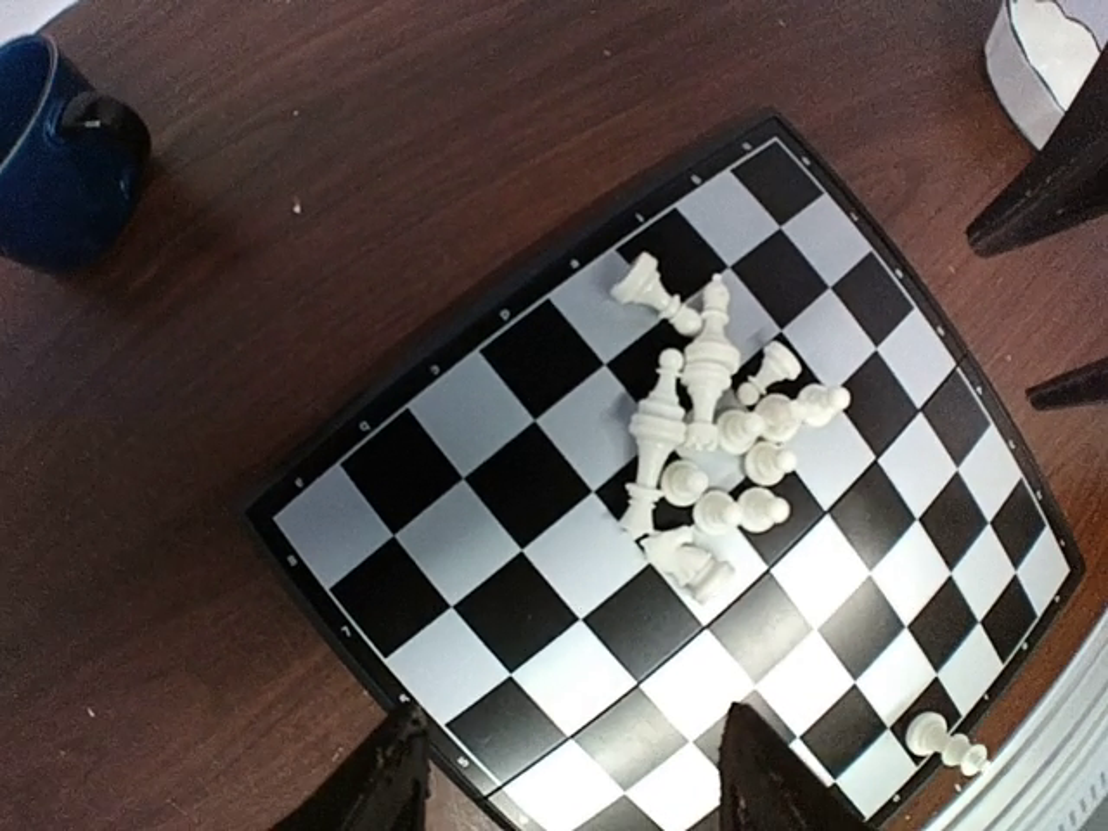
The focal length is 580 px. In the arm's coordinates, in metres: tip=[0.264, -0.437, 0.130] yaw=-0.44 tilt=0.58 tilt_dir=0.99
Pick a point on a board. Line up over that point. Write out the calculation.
Board: at (444, 535)
Going straight down, the gripper lands at: (549, 629)
Offset right in the picture ≈ -0.035 m
Offset up in the picture ≈ 0.032 m
Picture right, in the arm's axes = (cos(yaw), sin(yaw)) = (cos(-0.44), sin(-0.44)) = (0.905, -0.426)
Picture up, in the arm's axes = (-sin(yaw), cos(yaw)) = (0.426, 0.905)
Move = offset right * picture right + offset up * picture up = -0.035 * (0.905, -0.426) + 0.032 * (0.426, 0.905) = (-0.018, 0.044) m
Goal = tip + move = (0.264, -0.437) + (-0.018, 0.044) = (0.246, -0.393) m
Distance to move = sqrt((-0.018)^2 + 0.044^2) = 0.048 m
Lined up before moving (within 0.02 m)? 0.048 >= 0.02, so no
